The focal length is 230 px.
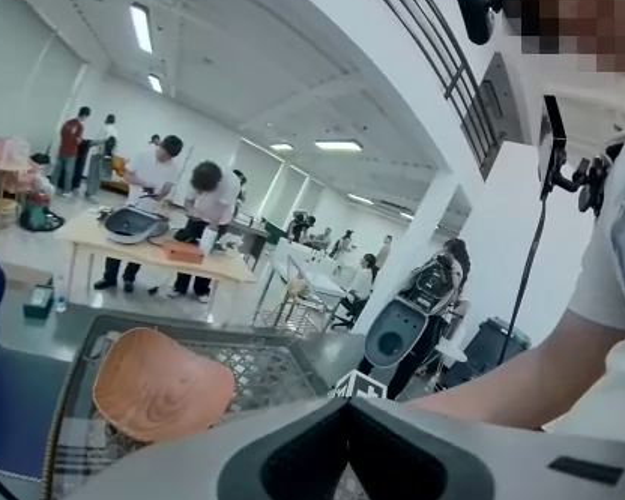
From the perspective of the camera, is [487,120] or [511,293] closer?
[511,293]

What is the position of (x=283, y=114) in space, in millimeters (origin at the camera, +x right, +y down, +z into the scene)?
(-564, -2449, 3941)

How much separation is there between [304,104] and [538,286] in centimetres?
394.5

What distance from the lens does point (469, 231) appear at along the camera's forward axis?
2.85 m

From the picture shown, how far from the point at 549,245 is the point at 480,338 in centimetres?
156.2

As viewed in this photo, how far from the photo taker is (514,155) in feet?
8.55

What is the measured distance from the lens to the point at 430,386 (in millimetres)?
1998

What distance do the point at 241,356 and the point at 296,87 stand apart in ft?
11.51

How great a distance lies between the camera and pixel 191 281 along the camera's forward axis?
260.1cm

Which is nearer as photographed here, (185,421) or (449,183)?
(185,421)

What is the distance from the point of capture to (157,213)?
1.71m

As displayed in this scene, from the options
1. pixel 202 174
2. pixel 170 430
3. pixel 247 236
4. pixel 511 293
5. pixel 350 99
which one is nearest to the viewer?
pixel 170 430

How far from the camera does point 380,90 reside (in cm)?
182.9

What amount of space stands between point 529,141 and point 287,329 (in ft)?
19.66

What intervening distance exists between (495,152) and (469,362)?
3395 mm

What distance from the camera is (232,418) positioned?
1.285 ft

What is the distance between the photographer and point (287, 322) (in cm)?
239.9

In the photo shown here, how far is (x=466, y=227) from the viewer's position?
114.59 inches

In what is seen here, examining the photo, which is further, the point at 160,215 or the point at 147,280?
the point at 147,280

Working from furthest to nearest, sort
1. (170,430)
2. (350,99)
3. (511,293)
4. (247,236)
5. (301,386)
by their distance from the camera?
(247,236) → (350,99) → (511,293) → (301,386) → (170,430)

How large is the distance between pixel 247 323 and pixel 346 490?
87.14 inches

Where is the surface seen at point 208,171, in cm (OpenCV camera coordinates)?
(-82.6, -62.9, 175.0)

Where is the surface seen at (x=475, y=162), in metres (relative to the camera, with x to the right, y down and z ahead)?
(2.163, -1.278, 2.608)
